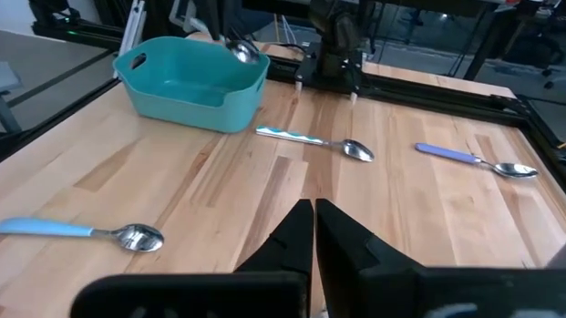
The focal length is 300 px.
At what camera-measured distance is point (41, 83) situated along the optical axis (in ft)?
7.344

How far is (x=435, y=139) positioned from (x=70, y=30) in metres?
0.825

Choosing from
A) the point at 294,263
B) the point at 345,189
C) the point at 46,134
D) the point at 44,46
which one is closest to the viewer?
the point at 294,263

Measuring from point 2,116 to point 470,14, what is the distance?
41.90 inches

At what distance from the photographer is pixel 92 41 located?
67.2 cm

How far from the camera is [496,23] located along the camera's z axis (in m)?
2.051

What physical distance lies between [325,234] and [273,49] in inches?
27.27

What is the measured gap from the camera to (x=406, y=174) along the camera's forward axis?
413 millimetres

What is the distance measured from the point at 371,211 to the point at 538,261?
18.6cm

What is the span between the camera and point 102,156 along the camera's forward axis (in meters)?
0.386

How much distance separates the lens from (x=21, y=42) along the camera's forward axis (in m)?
2.747

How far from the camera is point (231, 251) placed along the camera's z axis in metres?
0.299

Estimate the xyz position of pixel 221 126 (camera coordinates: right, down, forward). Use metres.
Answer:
(-0.089, -0.048, 0.432)

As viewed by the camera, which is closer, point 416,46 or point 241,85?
point 241,85

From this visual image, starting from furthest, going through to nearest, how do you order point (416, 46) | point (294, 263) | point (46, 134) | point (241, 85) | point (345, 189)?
point (416, 46), point (241, 85), point (46, 134), point (345, 189), point (294, 263)

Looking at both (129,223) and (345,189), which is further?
(345,189)

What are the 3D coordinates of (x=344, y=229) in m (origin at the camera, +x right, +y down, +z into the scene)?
(0.016, 0.019, 0.078)

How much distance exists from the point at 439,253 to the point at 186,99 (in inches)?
17.43

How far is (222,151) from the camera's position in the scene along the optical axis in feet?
1.362

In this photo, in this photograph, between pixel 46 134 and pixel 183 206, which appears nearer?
pixel 183 206

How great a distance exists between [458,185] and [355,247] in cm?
40.8

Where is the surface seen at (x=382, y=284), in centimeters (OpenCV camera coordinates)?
(1.6, 2.1, 4.8)

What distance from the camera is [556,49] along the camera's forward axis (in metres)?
2.891
